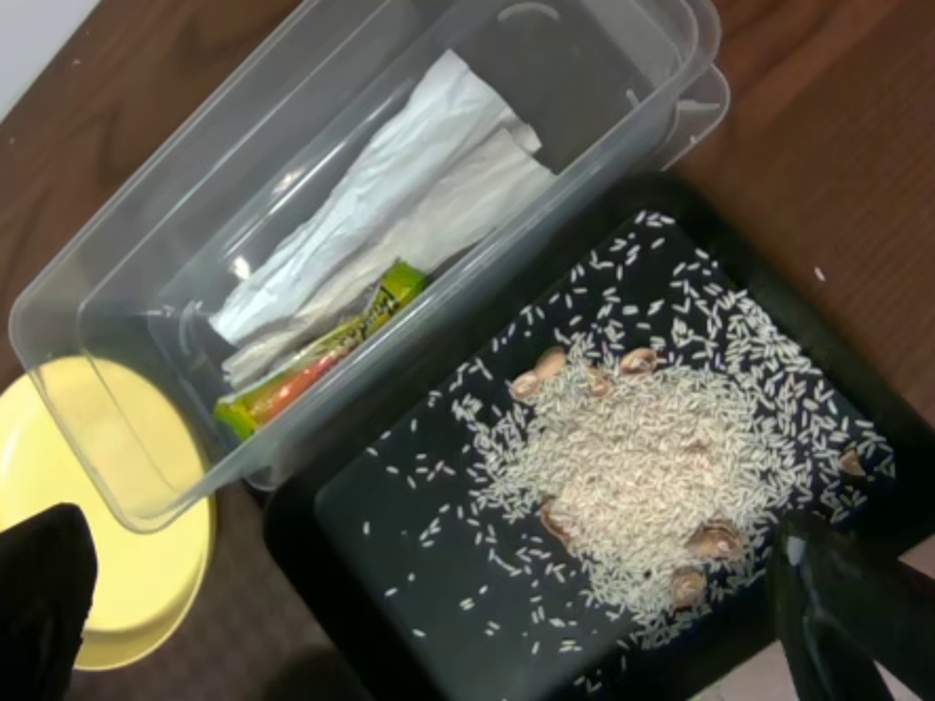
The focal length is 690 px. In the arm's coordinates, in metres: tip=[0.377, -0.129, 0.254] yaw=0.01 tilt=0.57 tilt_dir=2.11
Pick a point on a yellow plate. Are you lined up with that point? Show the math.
Yellow plate: pixel (28, 476)
Spot straight below the gripper: (586, 419)
Error right in the image ≈ -0.357 m
Error up in the image ≈ -0.050 m
Image right, in the arm's axes = (cos(yaw), sin(yaw)) = (cos(0.01), sin(0.01)) = (1.000, 0.010)
Image up, in the arm's axes = (-sin(yaw), cos(yaw)) = (-0.010, 1.000)
Move = error right · image right + error up · image up = -0.357 · (1.000, 0.010) + (-0.050) · (-0.010, 1.000) = (-0.356, -0.054) m
Goal = tip + move = (0.377, -0.129) + (-0.356, -0.054) = (0.021, -0.183) m
Distance to move = √((-0.356)² + (-0.054)²) = 0.360 m
Lined up (within 0.02 m)? 0.360 ≥ 0.02, so no
